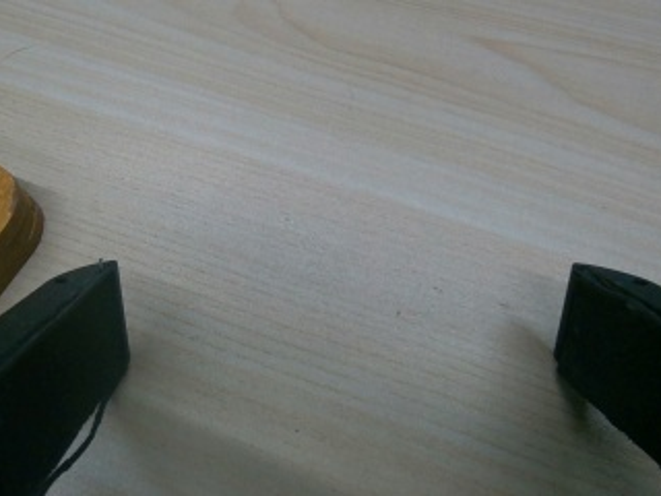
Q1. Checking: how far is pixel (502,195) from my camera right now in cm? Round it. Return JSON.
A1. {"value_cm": 12}

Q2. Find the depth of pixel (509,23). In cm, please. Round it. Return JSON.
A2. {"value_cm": 15}

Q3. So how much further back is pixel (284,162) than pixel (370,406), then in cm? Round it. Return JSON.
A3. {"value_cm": 3}

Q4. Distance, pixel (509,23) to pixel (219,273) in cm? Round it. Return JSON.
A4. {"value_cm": 13}

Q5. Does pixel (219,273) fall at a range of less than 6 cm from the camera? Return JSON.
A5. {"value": false}

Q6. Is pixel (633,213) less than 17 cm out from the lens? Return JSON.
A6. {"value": true}

